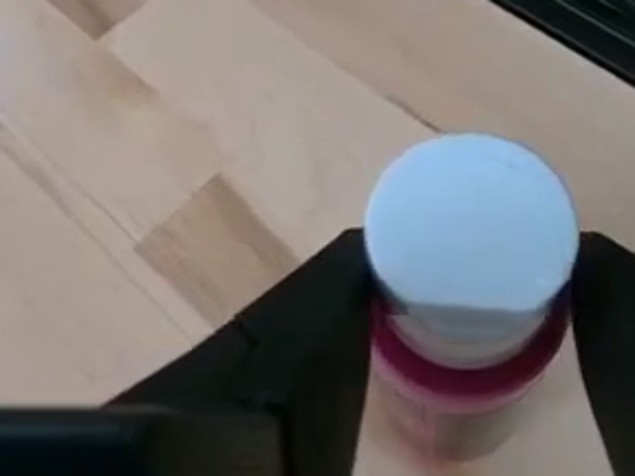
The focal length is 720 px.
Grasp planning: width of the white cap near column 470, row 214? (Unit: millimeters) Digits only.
26
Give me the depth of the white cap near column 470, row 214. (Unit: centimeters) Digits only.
9
